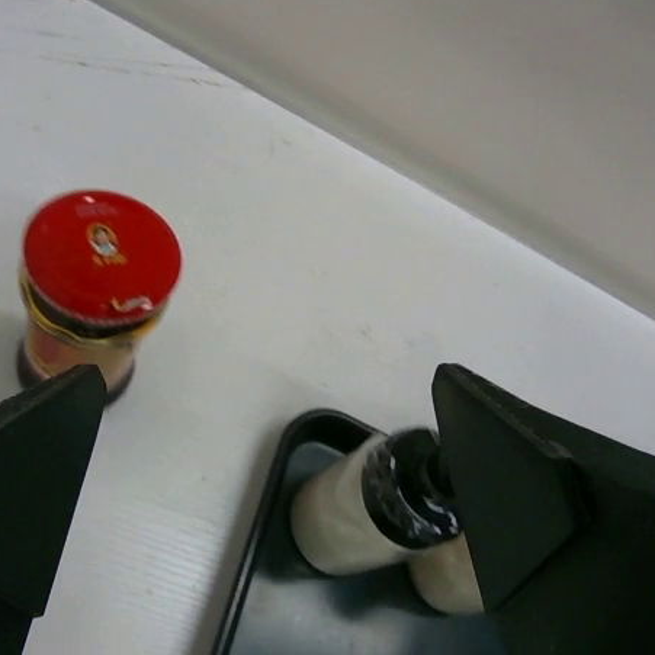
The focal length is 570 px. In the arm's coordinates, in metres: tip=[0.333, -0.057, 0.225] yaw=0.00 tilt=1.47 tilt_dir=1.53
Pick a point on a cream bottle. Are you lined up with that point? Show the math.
Cream bottle: at (389, 503)
Going straight down, the gripper lands at: (116, 537)
Gap right in the image ≈ 0.110 m
Gap up in the image ≈ 0.005 m
Image right, in the arm's axes = (cos(yaw), sin(yaw)) = (cos(0.00), sin(0.00)) = (1.000, 0.000)
Image up, in the arm's axes = (-sin(yaw), cos(yaw)) = (0.000, 1.000)
Move = gap right × image right + gap up × image up = 0.110 × (1.000, 0.000) + 0.005 × (0.000, 1.000) = (0.110, 0.005) m
New position = tip + move = (0.333, -0.057) + (0.110, 0.005) = (0.443, -0.052) m
Length of the move = √(0.110² + 0.005²) = 0.110 m
Lined up (within 0.02 m)? 0.110 ≥ 0.02, so no
